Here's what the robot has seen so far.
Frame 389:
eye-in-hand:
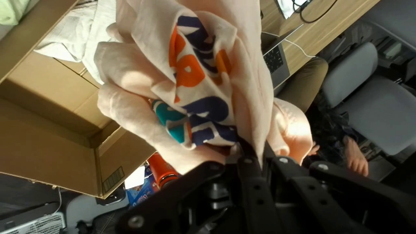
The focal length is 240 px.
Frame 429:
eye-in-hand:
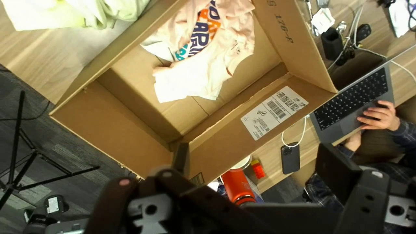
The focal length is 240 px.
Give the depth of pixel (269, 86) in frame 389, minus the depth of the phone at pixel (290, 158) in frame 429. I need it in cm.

-80.7

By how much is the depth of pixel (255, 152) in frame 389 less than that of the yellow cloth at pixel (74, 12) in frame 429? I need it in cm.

39.3

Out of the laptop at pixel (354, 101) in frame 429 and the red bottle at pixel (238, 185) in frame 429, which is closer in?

red bottle

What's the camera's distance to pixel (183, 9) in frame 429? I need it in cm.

57.8

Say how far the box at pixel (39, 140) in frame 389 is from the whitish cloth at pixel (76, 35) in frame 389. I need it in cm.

28.2

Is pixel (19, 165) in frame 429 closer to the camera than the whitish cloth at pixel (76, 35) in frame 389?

No

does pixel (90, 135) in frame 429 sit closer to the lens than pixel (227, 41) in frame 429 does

Yes

